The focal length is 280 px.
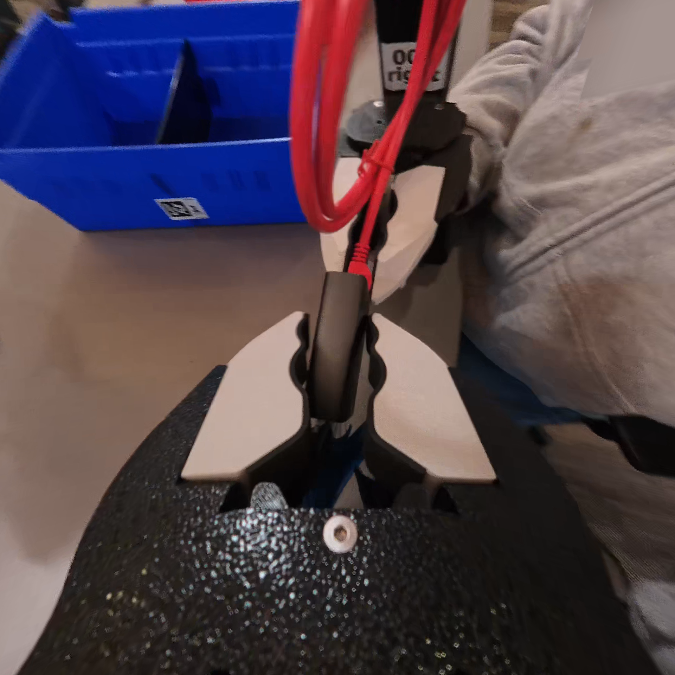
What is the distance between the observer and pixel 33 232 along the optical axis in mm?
324

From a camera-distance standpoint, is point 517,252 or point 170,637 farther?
point 517,252

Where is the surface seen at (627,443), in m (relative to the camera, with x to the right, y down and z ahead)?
(0.274, 0.100, 0.268)

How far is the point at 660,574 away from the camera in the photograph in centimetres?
76.7

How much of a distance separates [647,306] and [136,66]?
543mm

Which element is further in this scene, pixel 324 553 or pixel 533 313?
pixel 533 313

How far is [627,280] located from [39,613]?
45.1 cm

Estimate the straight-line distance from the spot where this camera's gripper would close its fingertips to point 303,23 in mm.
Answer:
102

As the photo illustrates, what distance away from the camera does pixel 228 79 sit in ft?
1.136

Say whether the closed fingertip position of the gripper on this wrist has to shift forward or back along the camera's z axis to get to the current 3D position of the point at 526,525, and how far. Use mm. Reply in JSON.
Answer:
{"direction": "back", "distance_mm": 89}

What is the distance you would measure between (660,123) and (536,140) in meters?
0.074

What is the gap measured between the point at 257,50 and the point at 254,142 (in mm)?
208

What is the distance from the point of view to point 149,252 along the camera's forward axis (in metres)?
0.311

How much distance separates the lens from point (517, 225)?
0.238 metres

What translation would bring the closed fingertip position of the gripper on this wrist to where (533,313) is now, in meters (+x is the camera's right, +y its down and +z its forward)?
(0.162, -0.011, 0.091)

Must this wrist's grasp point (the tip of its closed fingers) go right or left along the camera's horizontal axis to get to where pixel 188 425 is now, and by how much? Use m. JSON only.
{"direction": "left", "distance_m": 0.039}

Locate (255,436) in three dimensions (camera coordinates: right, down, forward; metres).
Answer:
(-0.020, 0.025, 0.071)

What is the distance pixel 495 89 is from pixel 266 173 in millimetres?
212

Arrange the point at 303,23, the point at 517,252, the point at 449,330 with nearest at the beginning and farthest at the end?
the point at 303,23 < the point at 517,252 < the point at 449,330

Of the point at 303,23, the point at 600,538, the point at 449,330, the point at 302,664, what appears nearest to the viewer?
the point at 302,664

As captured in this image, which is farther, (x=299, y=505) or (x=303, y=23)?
(x=299, y=505)

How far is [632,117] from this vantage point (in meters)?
0.170

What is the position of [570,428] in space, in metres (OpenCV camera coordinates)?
(0.748, 0.292, 0.909)

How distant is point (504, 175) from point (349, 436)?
0.264 meters

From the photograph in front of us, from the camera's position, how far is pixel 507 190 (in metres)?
0.243

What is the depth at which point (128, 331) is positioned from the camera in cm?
27.9

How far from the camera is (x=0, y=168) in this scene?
0.773 feet
